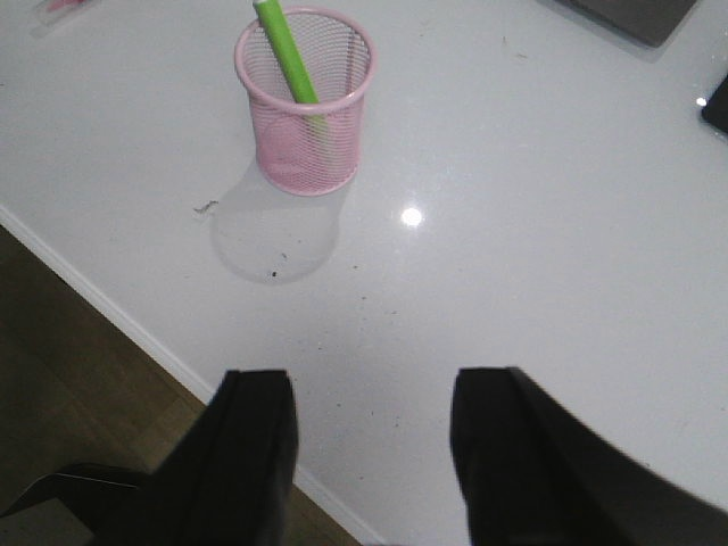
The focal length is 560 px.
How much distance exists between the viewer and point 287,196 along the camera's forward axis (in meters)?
0.427

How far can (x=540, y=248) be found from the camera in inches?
16.57

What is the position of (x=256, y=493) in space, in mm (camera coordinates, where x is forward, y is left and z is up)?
(79, 15, -33)

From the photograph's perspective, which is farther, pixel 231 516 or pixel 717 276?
pixel 717 276

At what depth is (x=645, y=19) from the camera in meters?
0.532

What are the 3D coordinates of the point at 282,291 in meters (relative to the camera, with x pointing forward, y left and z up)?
(0.391, 0.054, -0.022)

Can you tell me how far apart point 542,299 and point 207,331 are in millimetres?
234

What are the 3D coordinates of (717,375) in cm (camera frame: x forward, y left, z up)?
(38.5, -24.3, -7.9)

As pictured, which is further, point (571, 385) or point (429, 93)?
point (429, 93)

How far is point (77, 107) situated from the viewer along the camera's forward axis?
0.451 metres

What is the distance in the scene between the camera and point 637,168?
0.461m

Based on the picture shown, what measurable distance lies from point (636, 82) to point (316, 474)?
43.1cm

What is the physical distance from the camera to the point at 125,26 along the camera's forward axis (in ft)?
1.617

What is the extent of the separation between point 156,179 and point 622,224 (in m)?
0.358

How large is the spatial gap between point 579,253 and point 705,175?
0.141 metres

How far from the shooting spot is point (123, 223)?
40.7cm

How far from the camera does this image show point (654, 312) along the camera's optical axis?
0.404m

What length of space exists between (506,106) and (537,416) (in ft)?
1.418

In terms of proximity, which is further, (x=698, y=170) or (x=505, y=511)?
(x=698, y=170)

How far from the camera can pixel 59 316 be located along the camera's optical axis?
118.3 cm

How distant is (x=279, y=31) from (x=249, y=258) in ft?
0.503

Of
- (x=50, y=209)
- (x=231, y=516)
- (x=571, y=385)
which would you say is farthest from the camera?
(x=50, y=209)

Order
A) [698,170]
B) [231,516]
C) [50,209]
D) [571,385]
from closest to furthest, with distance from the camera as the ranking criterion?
[231,516], [571,385], [50,209], [698,170]
